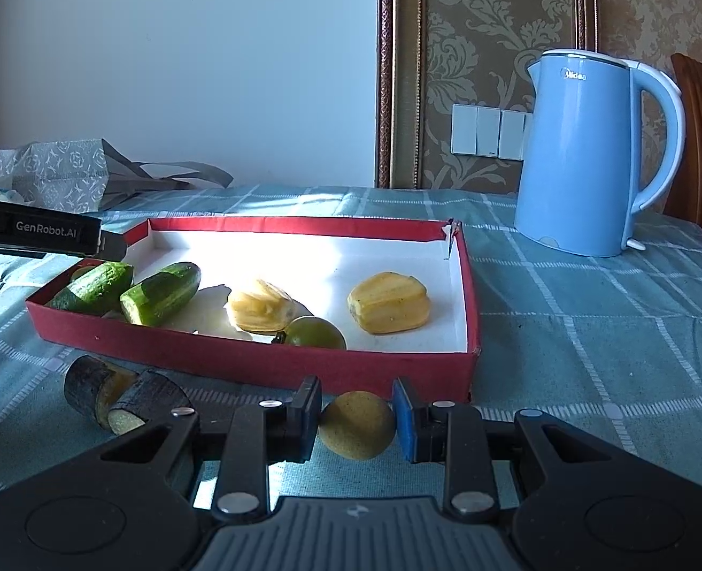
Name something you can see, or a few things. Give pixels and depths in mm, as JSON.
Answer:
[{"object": "teal checked tablecloth", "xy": [600, 318], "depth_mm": 274}]

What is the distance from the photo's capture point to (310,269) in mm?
340

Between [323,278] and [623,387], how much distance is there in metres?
0.240

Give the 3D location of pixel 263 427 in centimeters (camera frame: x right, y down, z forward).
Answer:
(-1.9, 3.1, 8.3)

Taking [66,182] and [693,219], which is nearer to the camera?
[66,182]

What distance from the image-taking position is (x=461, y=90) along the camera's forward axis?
61.9cm

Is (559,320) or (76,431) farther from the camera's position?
(559,320)

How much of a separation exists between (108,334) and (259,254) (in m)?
0.172

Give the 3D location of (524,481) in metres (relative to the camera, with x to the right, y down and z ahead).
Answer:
(0.036, 0.041, 0.071)

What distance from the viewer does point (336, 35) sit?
63.3cm

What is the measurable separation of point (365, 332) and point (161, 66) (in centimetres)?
78.3

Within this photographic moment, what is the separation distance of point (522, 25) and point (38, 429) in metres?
0.824

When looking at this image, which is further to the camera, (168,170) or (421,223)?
(168,170)

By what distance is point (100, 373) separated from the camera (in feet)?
0.554

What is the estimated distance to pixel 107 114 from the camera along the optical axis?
749 mm

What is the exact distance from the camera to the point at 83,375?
166 mm

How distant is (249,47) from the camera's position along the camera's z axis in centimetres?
66.3

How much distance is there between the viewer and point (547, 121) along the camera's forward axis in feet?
1.287
